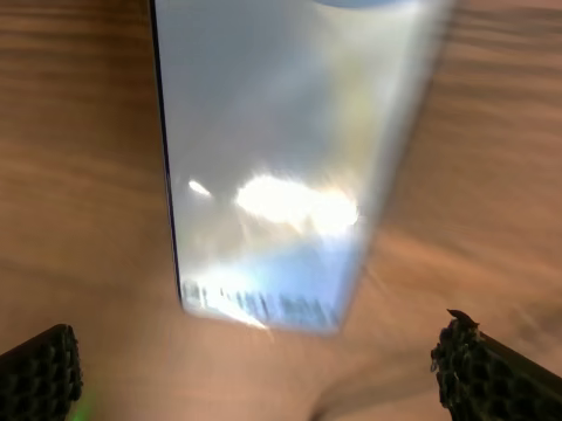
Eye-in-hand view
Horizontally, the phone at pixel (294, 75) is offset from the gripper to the right.
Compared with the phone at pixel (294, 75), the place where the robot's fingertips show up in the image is lower.
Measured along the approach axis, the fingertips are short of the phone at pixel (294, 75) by 52 millimetres.
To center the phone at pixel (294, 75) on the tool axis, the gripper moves 15 millimetres to the right and 58 millimetres up.
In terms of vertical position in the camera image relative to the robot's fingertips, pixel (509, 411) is further down.
